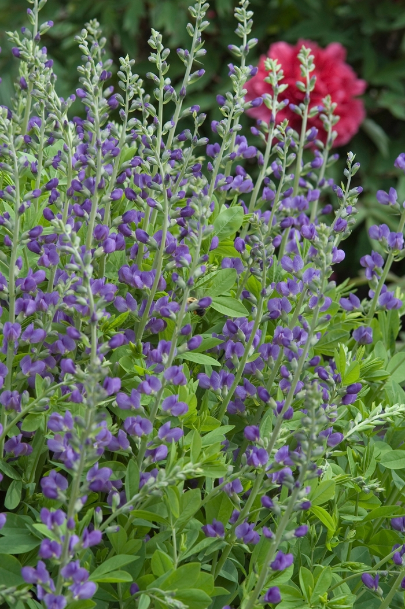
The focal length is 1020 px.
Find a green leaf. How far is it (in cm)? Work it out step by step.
Location: (113, 567)
Edges: (90, 578), (136, 556)
Size in the image = √((136 − 90)² + (578 − 556)²) = 51 px
Real size ≈ 4.5 cm
Depth = focal length × real size / size in the image = 1020 × 4.5 / 51 = 90.0 cm
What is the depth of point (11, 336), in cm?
94.6
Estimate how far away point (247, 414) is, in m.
1.024
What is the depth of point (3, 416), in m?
0.950
